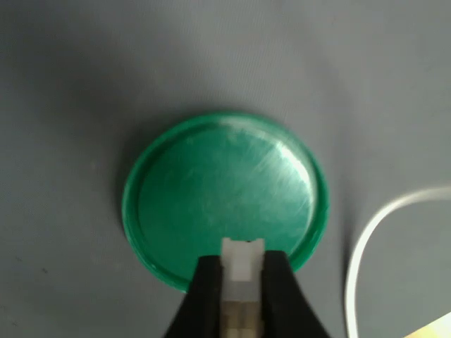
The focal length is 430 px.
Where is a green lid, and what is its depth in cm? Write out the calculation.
Position in the image: (226, 174)
Edges: (122, 215), (323, 178)
Size in pixels = √((323 − 122)² + (215 − 178)²) = 204 px
True size ≈ 8.5 cm
Distance = focal length × true size / size in pixels = 430 × 8.5 / 204 = 17.9 cm
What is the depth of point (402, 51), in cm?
16.6
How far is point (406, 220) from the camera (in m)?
0.192
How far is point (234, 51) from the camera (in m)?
0.163
